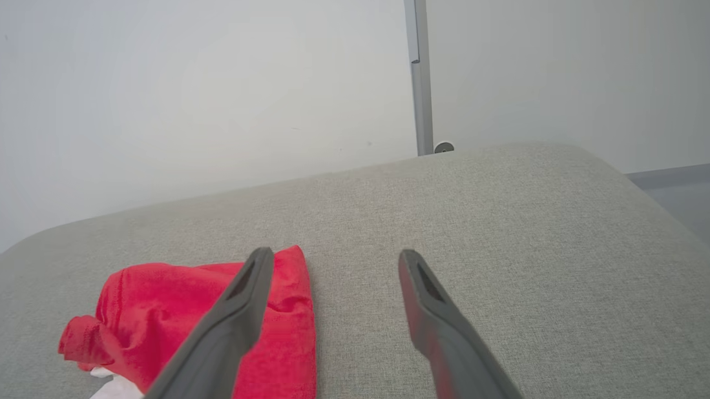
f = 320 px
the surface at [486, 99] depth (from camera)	72.8 centimetres
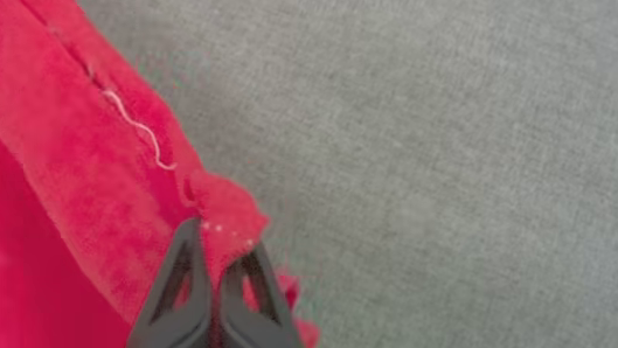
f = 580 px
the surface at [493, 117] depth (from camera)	21.0 centimetres
